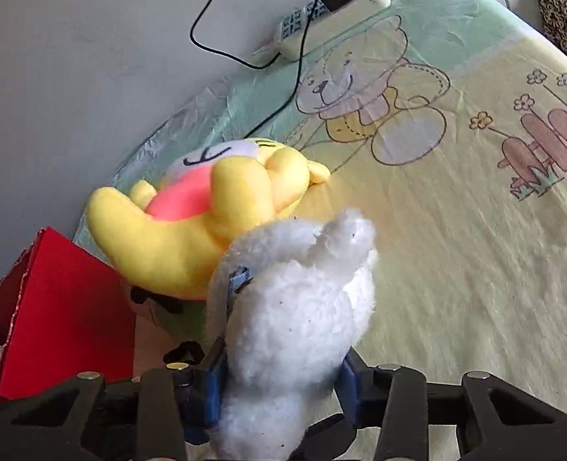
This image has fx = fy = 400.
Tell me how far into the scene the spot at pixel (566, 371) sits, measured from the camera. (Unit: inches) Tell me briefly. The range from the camera to the spot at pixel (566, 371) is 5.7 in.
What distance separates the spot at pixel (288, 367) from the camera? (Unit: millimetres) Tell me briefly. The z-distance from the camera to the spot at pixel (288, 367) is 104 mm.
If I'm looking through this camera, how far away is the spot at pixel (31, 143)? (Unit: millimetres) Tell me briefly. The spot at pixel (31, 143) is at a depth of 692 mm.
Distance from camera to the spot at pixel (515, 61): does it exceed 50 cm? no
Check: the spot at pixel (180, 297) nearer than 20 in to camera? yes
